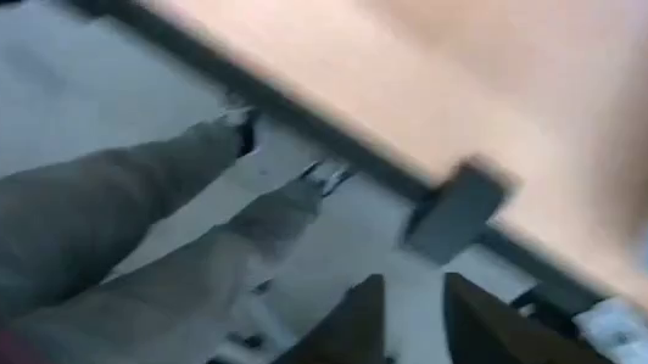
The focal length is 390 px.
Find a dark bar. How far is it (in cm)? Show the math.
Position in the image: (457, 212)
Opposite edges: (427, 193), (480, 233)
Apparent size = sqrt((480 - 427)**2 + (233 - 193)**2) = 66 px
True size ~ 3.0 cm
Distance from the camera = focal length * true size / apparent size = 390 * 3.0 / 66 = 17.7 cm
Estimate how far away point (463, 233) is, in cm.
18.4
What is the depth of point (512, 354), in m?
0.062
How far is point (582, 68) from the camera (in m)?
0.137
